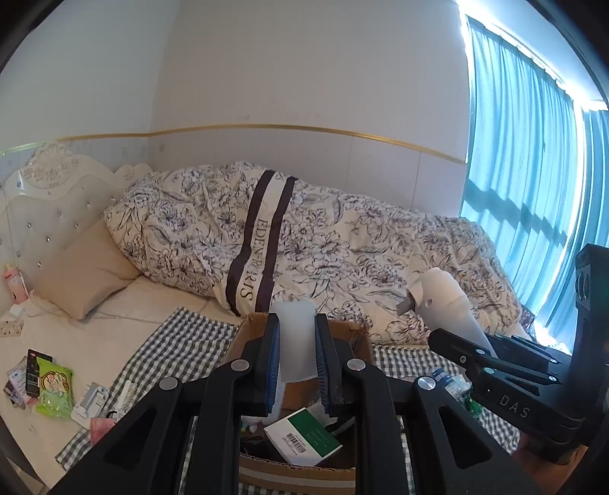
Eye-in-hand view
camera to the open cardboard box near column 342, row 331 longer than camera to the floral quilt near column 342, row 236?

no

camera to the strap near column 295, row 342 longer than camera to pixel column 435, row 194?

no

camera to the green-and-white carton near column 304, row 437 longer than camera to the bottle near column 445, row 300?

yes

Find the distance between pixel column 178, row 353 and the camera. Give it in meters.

roughly 0.457 m

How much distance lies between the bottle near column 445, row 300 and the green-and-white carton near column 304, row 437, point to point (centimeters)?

roughly 26.3 cm

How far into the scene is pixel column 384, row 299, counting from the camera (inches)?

roughly 23.2 in

